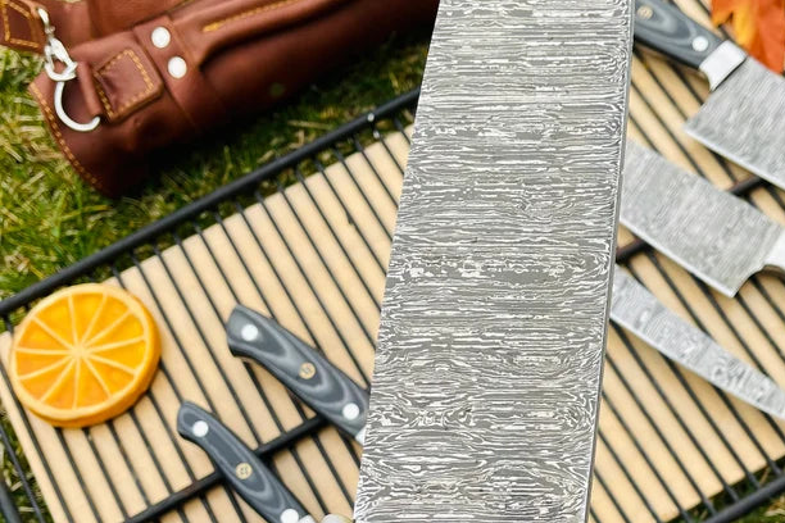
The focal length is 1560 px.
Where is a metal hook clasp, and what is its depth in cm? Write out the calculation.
Position in the image: (60, 72)
Opposite edges: (40, 4), (77, 131)
Apparent span = √((77 - 40)² + (131 - 4)²) = 132 px
Physical span ≈ 6.1 cm
Depth = focal length × physical span / apparent span = 1560 × 6.1 / 132 = 72.1 cm
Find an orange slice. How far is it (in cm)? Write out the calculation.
Position in the image: (84, 355)
Opposite edges: (19, 400), (146, 310)
Apparent span = √((146 - 19)² + (400 - 310)²) = 156 px
Physical span ≈ 7.0 cm
Depth = focal length × physical span / apparent span = 1560 × 7.0 / 156 = 70.0 cm
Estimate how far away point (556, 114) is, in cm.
52.4
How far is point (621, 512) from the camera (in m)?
0.688
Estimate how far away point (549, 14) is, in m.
0.531
